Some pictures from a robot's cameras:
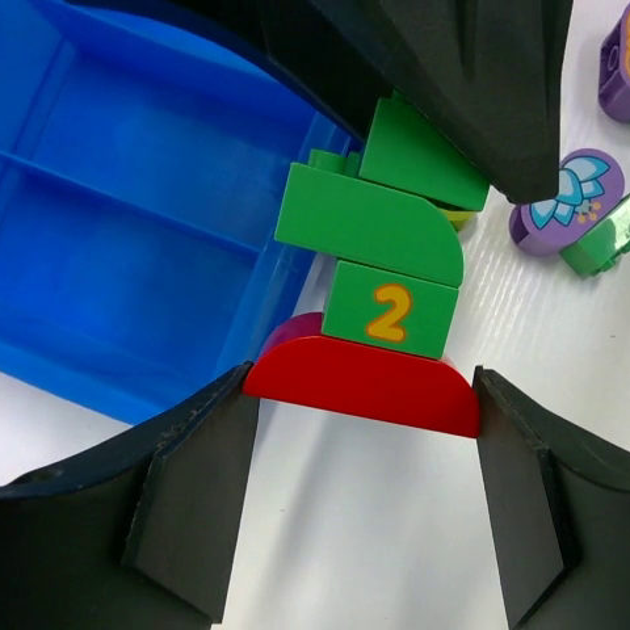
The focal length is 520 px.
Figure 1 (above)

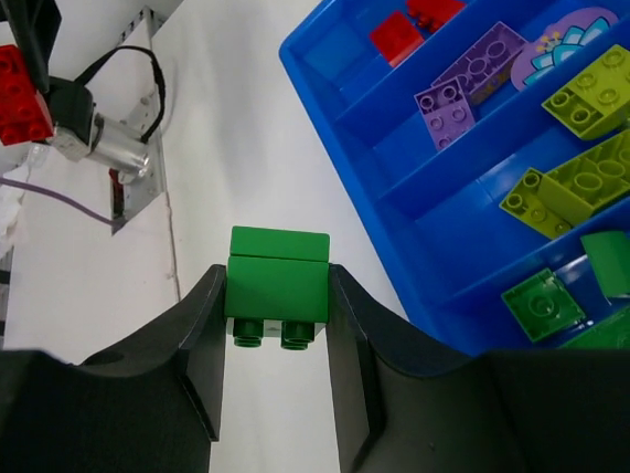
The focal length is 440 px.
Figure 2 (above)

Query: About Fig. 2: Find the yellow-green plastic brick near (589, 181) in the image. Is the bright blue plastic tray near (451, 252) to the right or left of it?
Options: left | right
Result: left
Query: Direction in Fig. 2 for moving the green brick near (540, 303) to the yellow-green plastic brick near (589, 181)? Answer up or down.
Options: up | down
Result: up
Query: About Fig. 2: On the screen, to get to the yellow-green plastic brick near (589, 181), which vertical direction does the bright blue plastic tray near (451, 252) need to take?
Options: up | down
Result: up
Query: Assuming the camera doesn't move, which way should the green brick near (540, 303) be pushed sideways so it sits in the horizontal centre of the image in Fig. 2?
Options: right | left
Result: left
